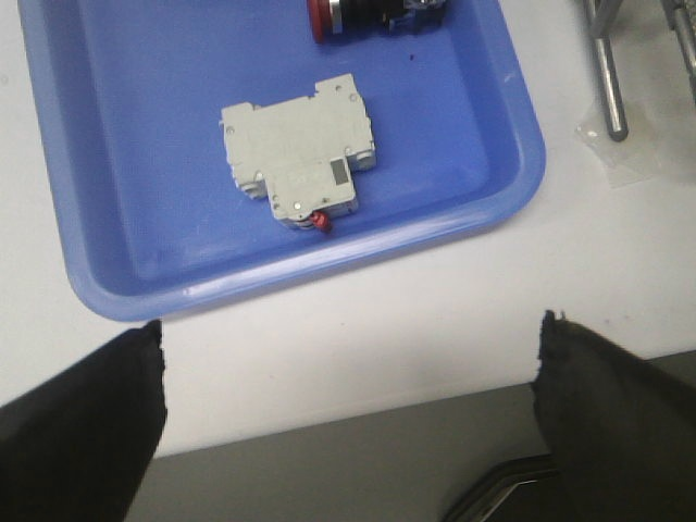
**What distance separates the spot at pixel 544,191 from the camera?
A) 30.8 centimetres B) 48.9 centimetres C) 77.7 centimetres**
A

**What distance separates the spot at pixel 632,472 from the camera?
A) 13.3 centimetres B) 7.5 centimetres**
B

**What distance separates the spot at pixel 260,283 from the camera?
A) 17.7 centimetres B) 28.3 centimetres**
B

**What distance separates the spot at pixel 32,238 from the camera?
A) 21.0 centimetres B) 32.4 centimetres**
B

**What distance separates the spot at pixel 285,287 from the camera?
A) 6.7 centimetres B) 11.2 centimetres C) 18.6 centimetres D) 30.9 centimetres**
D

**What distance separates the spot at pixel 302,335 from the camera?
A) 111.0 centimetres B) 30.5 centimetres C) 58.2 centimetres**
B

